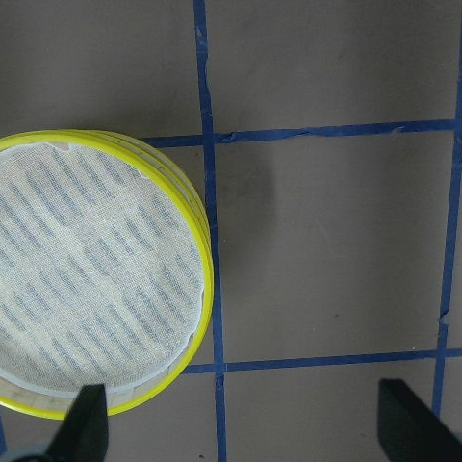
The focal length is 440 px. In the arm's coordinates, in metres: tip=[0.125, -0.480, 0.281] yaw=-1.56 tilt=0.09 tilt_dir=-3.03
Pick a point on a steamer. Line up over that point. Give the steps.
Steamer: pixel (61, 279)
Where the gripper would land: (216, 237)
Offset right in the picture ≈ -0.130 m
Offset up in the picture ≈ -0.018 m
Picture right, in the arm's axes = (cos(yaw), sin(yaw)) = (cos(-1.56), sin(-1.56)) = (0.011, -1.000)
Picture up, in the arm's axes = (-sin(yaw), cos(yaw)) = (1.000, 0.011)
Move = offset right * picture right + offset up * picture up = -0.130 * (0.011, -1.000) + (-0.018) * (1.000, 0.011) = (-0.019, 0.130) m
Goal = tip + move = (0.125, -0.480) + (-0.019, 0.130) = (0.106, -0.350) m
Distance to move = sqrt((-0.019)^2 + 0.130^2) = 0.131 m
Lined up before moving (within 0.02 m)? 0.131 >= 0.02, so no
